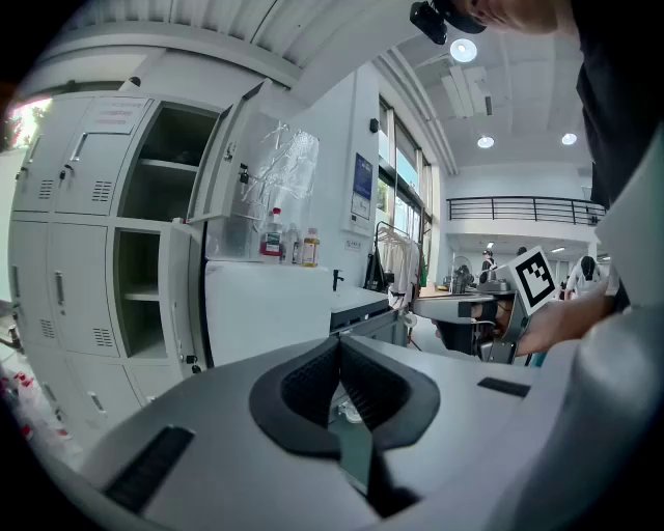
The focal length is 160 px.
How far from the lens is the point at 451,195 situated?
14.696ft

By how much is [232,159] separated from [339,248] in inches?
47.95

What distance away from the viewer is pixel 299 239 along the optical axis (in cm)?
66.5

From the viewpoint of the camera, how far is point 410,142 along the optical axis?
3.148m

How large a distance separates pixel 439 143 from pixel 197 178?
527.6cm

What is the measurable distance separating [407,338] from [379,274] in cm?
82.6

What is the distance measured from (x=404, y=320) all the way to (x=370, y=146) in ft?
6.649

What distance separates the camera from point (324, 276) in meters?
0.681

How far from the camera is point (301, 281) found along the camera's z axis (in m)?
0.607

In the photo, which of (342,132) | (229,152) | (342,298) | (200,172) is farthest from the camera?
(342,132)

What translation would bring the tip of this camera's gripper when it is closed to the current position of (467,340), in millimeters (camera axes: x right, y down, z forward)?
(172, 52, 51)

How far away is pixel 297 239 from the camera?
0.650 metres

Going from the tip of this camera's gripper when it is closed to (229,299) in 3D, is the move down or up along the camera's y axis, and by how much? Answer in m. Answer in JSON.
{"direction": "down", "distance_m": 0.060}

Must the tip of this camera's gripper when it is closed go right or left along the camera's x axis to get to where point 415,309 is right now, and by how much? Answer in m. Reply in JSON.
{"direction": "right", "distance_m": 0.102}

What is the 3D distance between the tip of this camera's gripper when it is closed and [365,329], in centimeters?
103.6

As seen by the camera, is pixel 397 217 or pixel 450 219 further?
pixel 450 219

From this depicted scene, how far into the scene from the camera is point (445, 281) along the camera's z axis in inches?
174.40

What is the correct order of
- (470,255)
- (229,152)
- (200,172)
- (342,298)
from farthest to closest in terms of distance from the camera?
1. (470,255)
2. (342,298)
3. (200,172)
4. (229,152)

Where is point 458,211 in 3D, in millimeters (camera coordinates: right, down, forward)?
(4317, -1825, 4493)

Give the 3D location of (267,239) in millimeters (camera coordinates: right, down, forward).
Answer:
(-261, -94, 576)

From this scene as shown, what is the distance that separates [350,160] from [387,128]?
2097mm

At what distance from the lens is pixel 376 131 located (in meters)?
1.600

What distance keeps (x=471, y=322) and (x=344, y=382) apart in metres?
0.166

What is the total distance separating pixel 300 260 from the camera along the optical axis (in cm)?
66.5

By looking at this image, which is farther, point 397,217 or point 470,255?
point 470,255

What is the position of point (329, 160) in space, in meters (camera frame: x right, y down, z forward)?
(-0.045, -0.925, 1.257)

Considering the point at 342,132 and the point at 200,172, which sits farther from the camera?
the point at 342,132
